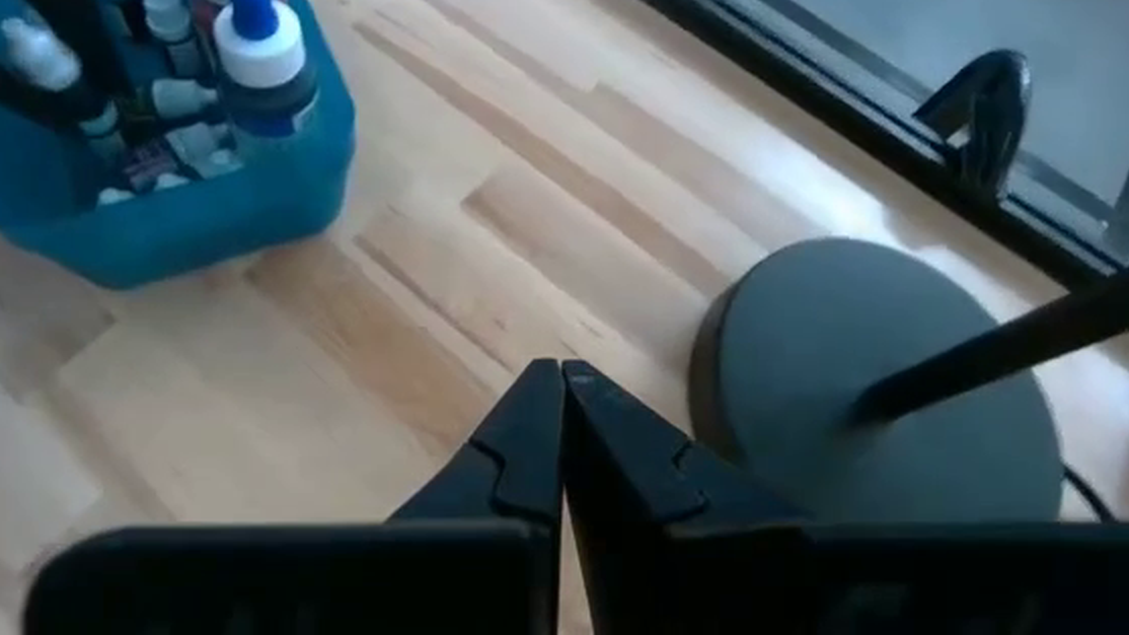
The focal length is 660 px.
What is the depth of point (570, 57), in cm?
36.2
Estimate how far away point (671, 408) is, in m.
0.28
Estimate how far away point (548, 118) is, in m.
0.34
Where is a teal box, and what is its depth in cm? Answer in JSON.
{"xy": [161, 236], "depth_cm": 23.6}
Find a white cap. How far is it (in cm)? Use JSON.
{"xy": [264, 63], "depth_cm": 21.0}
